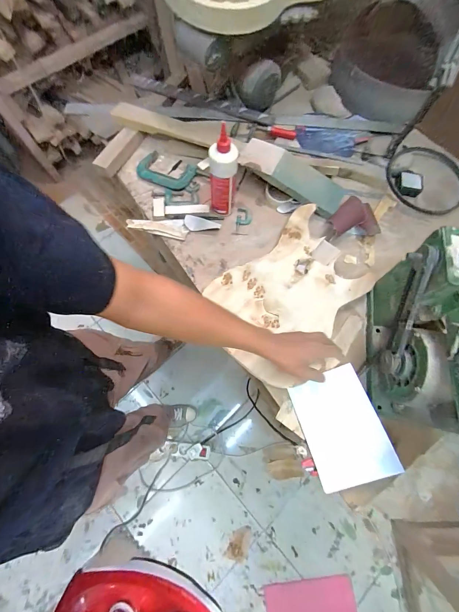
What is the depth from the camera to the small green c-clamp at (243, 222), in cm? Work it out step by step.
Opposite edges: (245, 208), (240, 235)
True size across the line of sight ≈ 7.6 cm
Size in the image = sqrt((245 - 240)^2 + (235 - 208)^2) = 27 px
Focal length ≈ 270 px
Distance = focal length * true size / size in the image = 270 * 7.6 / 27 = 76.0 cm
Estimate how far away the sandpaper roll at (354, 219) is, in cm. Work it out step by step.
Opposite edges: (328, 223), (377, 223)
True size across the line of sight ≈ 13.5 cm
Size in the image = 377 - 328 = 49 px
Distance = focal length * true size / size in the image = 270 * 13.5 / 49 = 74.4 cm
